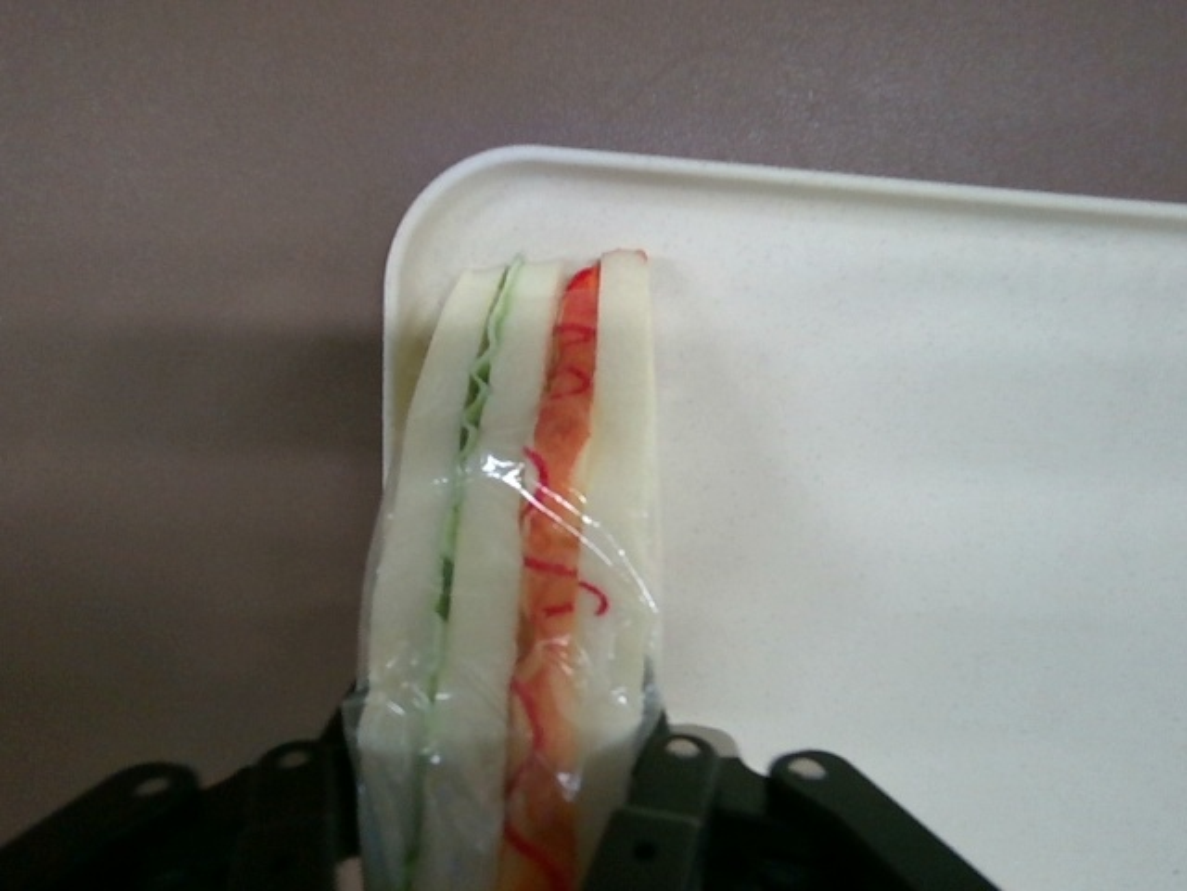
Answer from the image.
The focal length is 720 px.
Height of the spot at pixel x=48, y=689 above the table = 0.0 inches.
